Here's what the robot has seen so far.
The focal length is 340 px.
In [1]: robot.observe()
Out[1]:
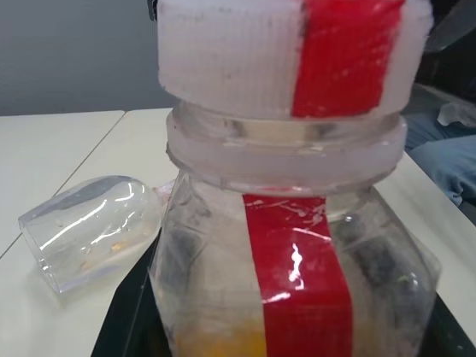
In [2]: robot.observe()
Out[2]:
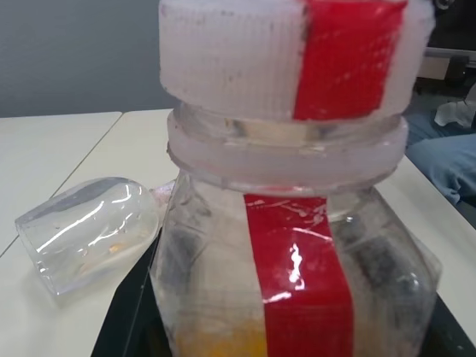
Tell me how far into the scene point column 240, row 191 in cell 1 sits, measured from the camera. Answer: 6 cm.
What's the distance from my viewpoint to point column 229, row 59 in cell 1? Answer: 6 cm.
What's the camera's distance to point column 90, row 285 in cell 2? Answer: 24 cm.
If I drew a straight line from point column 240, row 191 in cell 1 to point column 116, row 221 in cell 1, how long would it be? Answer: 21 cm.
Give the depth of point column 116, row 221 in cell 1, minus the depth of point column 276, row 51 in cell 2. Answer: 19 cm.
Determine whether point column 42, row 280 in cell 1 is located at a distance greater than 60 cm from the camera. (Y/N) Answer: N.
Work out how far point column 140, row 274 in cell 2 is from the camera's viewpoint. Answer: 7 cm.
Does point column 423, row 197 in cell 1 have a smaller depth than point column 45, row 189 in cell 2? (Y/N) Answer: Y.
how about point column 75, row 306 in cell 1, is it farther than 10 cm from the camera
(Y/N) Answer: Y.
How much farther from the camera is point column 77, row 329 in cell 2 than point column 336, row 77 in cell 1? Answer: 15 cm.
